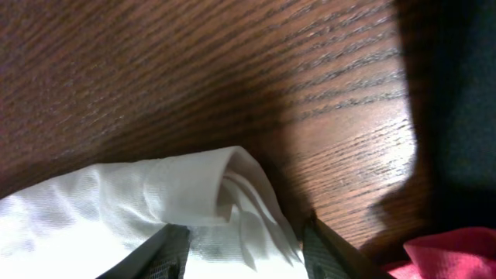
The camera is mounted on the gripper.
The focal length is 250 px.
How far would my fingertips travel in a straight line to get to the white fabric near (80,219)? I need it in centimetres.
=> 6.5 cm
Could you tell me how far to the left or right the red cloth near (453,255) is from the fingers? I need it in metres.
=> 0.059 m to the right
